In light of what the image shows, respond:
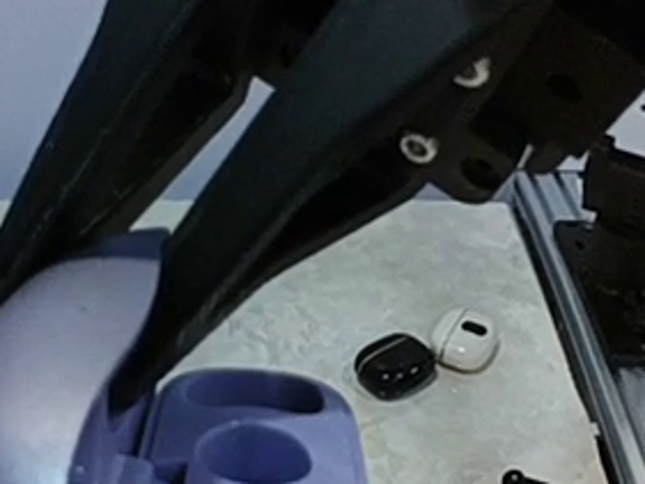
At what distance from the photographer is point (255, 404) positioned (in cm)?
10.3

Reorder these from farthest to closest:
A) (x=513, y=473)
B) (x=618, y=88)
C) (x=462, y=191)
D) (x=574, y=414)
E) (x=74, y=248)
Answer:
(x=574, y=414), (x=513, y=473), (x=462, y=191), (x=618, y=88), (x=74, y=248)

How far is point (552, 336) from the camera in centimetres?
58.7

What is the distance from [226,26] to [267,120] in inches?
1.51

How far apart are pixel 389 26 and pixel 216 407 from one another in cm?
5.1

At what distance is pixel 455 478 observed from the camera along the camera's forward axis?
1.530 feet

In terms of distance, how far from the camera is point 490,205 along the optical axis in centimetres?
75.9

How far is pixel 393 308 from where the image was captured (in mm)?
618

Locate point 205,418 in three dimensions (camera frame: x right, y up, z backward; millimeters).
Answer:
(-14, -22, -95)

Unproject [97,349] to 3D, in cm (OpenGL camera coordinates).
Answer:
(-2.2, -1.1, -7.5)

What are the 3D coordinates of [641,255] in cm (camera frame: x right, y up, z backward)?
(25.5, -1.2, -59.0)

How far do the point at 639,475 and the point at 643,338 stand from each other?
0.132m

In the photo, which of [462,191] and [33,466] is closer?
[33,466]

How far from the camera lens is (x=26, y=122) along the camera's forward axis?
789 millimetres

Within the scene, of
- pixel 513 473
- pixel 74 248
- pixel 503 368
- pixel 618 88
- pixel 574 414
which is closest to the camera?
pixel 74 248

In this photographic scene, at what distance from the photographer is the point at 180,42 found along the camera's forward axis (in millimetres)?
91

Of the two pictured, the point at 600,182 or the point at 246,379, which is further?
the point at 600,182

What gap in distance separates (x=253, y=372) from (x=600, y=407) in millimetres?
481

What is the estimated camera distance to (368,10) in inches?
3.54

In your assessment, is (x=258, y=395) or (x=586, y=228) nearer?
(x=258, y=395)

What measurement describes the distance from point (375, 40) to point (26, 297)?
1.94 inches

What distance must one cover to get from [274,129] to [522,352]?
51.6cm

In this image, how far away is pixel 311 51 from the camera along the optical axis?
9.0 centimetres
